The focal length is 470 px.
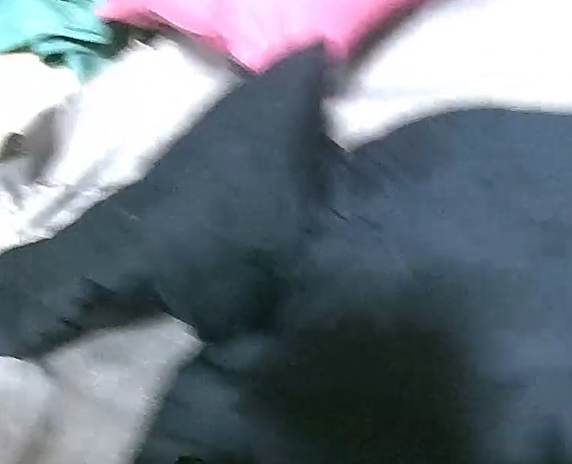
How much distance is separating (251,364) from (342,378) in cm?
4.0

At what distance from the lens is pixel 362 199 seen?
0.23 metres

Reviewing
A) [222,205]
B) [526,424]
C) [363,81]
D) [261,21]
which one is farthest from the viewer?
[363,81]

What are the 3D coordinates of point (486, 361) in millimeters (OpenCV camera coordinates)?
(78, 50, 164)

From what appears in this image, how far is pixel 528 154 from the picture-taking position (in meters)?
0.24

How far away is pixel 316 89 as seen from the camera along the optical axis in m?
0.22

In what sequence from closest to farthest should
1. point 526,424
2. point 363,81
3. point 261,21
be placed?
1. point 526,424
2. point 261,21
3. point 363,81

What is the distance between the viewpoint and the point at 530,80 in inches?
14.31

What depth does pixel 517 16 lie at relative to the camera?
390mm

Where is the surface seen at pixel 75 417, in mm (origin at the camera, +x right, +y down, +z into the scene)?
(-120, 91, 221)

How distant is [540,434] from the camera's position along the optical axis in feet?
0.44

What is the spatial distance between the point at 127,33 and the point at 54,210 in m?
0.29

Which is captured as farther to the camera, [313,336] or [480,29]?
[480,29]

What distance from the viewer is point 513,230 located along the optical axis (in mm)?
209

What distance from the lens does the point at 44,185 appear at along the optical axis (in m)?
0.45

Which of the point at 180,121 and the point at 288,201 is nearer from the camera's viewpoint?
the point at 288,201

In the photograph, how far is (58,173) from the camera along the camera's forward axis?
17.88 inches

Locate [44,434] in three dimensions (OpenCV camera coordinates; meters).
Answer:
(-0.143, 0.100, 0.219)

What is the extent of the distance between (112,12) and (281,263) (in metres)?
0.49

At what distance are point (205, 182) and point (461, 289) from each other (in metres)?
0.12

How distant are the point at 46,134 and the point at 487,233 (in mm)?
474

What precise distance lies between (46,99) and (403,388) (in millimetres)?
547
